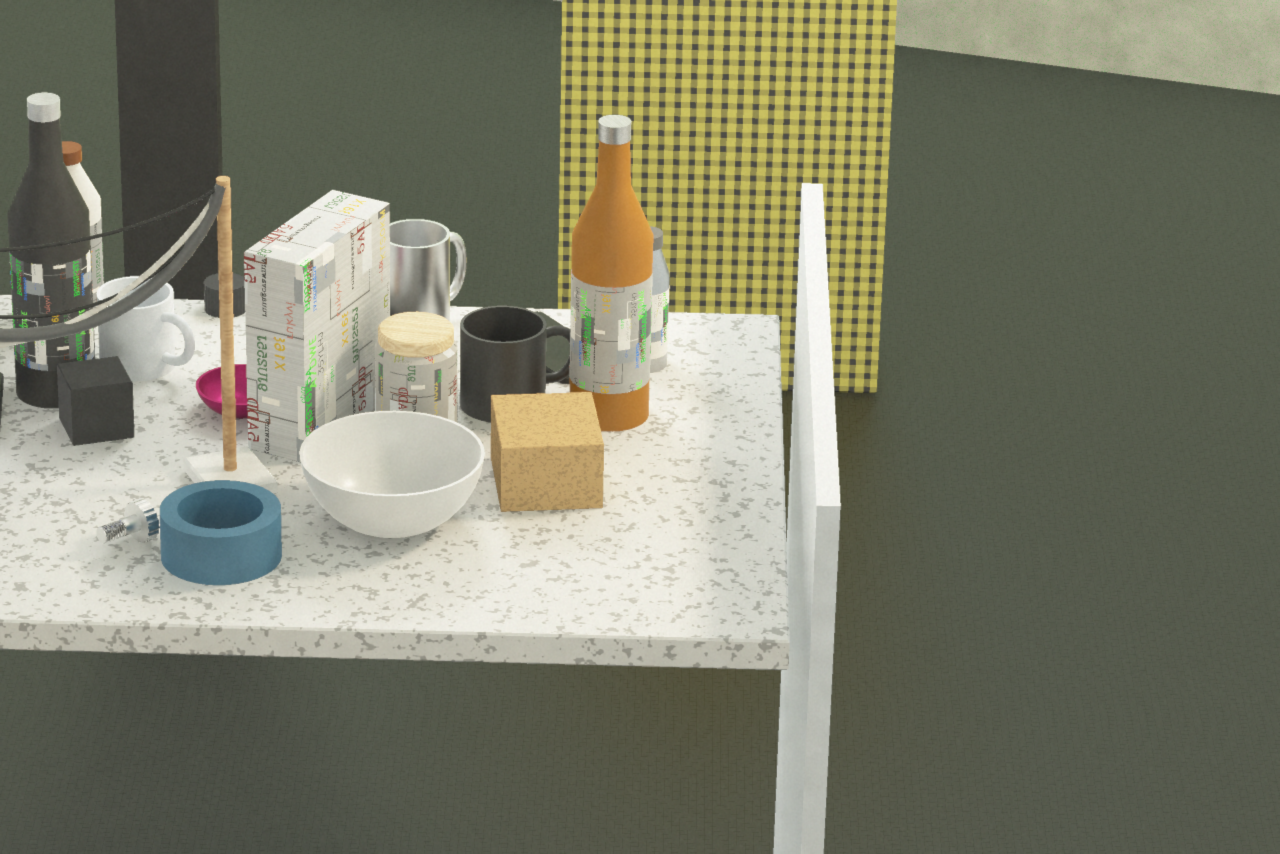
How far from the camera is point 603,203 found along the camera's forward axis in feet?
13.012

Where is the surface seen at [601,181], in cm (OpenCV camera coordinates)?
(-3.5, -22.6, 396.4)

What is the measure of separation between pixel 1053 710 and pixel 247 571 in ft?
5.180

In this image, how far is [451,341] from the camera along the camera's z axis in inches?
156.63

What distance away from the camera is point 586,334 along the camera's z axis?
158.02 inches

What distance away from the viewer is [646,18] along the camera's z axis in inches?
220.05

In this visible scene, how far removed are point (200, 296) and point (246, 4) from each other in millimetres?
1645

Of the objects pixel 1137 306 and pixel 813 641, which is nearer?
pixel 813 641

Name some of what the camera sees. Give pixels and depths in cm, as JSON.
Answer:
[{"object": "bottle", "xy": [50, 269], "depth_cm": 400.3}, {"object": "box", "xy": [315, 319], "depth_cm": 393.3}]

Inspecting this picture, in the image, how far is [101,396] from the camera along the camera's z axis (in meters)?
3.988

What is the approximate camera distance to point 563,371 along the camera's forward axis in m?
4.102

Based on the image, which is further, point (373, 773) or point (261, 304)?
point (373, 773)

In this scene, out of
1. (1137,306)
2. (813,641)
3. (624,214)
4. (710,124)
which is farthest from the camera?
(1137,306)

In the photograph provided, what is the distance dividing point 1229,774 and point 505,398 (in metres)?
1.365

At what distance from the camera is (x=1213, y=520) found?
553.2 cm

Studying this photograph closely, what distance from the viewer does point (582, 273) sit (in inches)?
157.08

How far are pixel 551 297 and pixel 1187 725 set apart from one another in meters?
1.378

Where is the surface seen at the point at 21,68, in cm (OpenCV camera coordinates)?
(-97.7, -56.6, 679.1)
